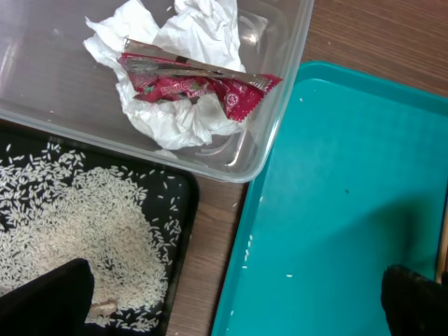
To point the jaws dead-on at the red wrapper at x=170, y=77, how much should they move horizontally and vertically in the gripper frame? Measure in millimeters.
57 millimeters left and 29 millimeters up.
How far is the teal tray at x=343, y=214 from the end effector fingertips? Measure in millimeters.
262 millimeters.
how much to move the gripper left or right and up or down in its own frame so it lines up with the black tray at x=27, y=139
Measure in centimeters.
20.7 centimeters left and 3.2 centimeters down.
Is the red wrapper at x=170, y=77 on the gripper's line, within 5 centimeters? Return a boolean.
False
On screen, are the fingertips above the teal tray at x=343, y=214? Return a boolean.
False.
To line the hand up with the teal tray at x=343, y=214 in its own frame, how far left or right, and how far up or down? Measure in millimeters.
114 millimeters right and 117 millimeters down.
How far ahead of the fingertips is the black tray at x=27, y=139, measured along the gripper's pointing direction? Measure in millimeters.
206 millimeters.
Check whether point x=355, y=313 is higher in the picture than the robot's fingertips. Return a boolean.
False.
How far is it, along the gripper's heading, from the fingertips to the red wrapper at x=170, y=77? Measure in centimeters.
18.8 centimeters.
